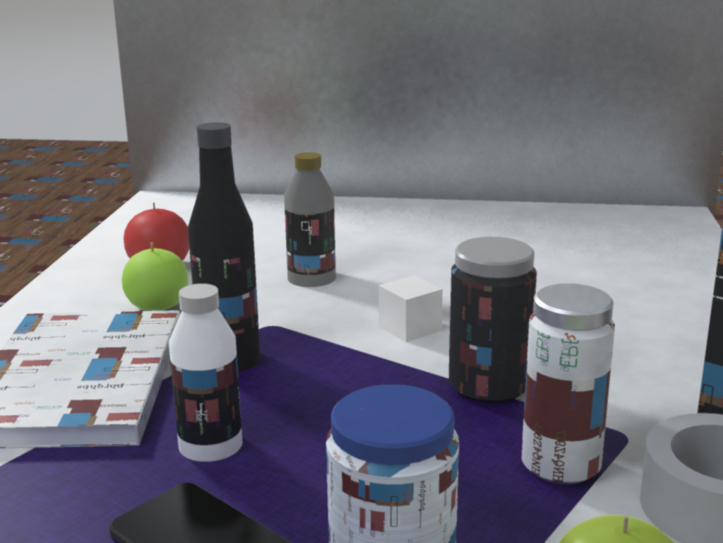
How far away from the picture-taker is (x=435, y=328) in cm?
98.7

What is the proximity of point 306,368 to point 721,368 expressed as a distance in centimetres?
37.6

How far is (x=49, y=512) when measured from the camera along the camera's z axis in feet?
2.319

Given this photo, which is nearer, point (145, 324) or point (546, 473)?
point (546, 473)

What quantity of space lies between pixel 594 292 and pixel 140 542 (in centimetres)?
37.1

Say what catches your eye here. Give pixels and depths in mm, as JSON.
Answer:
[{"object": "bottle", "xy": [225, 241], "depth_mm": 861}, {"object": "jar", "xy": [568, 382], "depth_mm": 695}]

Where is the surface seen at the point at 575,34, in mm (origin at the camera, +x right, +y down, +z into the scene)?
(291, -323, 1305)

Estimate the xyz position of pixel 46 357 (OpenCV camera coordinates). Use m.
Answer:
(-0.296, 0.081, 0.901)

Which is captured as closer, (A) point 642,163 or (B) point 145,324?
(B) point 145,324

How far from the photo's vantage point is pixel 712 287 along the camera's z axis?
109.2cm

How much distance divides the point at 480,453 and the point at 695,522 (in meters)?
0.180

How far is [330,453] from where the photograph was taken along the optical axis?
59.9 cm

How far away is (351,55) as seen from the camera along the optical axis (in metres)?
1.356

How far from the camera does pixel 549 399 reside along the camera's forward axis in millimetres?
706

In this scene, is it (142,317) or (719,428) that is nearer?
(719,428)

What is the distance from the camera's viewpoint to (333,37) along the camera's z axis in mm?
1350

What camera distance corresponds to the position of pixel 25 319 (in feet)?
3.224

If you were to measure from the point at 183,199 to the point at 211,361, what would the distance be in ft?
2.403
